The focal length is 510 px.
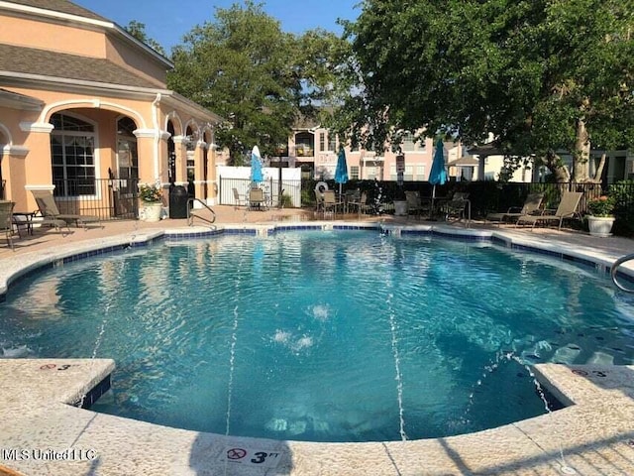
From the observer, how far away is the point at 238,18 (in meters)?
35.3

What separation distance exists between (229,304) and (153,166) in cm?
1044

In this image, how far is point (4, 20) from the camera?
54.9 feet

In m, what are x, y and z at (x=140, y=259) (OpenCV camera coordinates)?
(-3.99, 0.48, 11.48)

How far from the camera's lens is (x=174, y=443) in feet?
10.6

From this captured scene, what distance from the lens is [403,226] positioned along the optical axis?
16.1 metres

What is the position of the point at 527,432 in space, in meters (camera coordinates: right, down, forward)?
(1.42, 1.31, 3.42)

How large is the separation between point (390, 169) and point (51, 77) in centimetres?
3760

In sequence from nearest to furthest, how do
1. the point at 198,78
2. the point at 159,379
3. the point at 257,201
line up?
the point at 159,379 → the point at 257,201 → the point at 198,78

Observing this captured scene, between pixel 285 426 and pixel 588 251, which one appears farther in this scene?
pixel 588 251

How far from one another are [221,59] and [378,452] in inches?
1267

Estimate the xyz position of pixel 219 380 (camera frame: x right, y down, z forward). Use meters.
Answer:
(-1.01, 1.47, 5.25)

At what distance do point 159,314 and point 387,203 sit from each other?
16.1 meters

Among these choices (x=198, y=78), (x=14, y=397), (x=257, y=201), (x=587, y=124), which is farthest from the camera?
(x=198, y=78)

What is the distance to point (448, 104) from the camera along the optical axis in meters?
14.6

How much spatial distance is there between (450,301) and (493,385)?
126 inches

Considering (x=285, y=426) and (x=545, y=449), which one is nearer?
(x=545, y=449)

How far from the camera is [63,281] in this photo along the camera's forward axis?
9.29 metres

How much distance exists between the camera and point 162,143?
1730 centimetres

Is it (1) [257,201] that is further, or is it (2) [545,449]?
(1) [257,201]

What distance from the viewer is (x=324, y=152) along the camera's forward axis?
50.2 m

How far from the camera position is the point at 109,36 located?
18.6 meters

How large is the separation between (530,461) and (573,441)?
0.44 meters
